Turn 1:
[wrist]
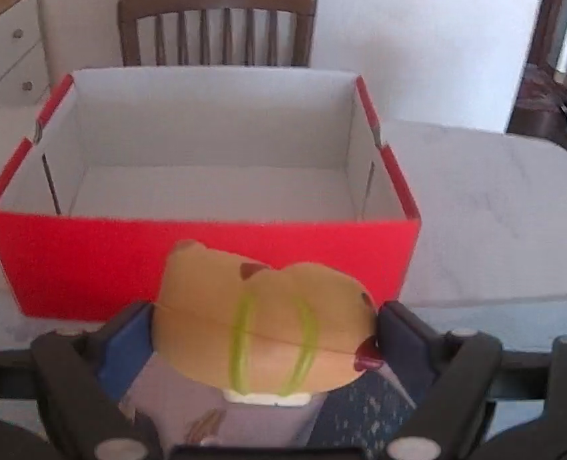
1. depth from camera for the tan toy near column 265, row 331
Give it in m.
0.12 m
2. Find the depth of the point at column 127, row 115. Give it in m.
0.47 m
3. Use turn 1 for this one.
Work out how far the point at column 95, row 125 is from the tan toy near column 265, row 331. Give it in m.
0.42 m
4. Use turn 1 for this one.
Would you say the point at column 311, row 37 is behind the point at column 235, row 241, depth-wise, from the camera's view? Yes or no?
yes
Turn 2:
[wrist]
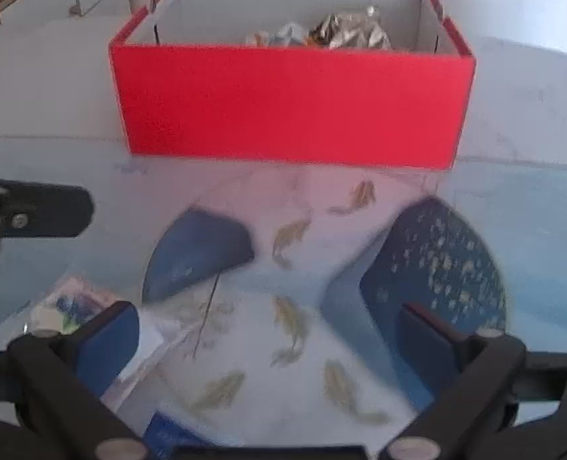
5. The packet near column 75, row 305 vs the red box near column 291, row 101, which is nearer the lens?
the packet
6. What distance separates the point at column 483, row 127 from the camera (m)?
0.47 m
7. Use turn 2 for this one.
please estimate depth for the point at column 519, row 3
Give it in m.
1.15 m
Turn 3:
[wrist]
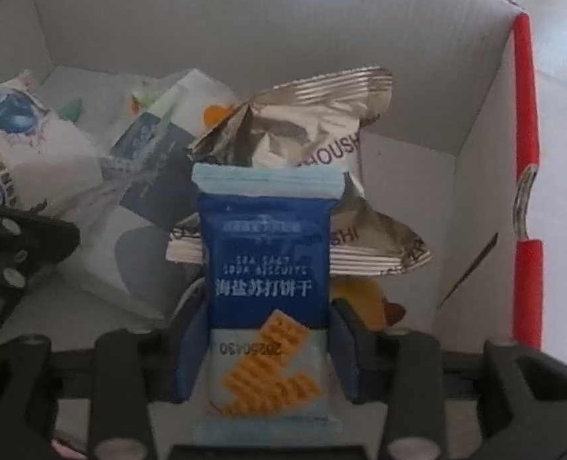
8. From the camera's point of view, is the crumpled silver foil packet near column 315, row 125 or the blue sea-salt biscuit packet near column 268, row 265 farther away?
the crumpled silver foil packet
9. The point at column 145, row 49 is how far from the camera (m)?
0.28 m
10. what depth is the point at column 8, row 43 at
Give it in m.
0.25 m
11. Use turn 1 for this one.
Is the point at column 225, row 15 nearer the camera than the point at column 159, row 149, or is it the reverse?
the point at column 159, row 149
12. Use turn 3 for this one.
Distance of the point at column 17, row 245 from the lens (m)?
0.14 m
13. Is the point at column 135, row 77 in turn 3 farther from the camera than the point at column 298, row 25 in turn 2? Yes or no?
no
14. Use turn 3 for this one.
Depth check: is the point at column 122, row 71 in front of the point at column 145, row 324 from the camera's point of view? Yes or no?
no
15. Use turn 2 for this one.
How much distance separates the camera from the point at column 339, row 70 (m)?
0.35 m
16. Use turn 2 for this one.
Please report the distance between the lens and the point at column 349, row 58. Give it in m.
0.34 m
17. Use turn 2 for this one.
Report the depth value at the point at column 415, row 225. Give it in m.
0.37 m
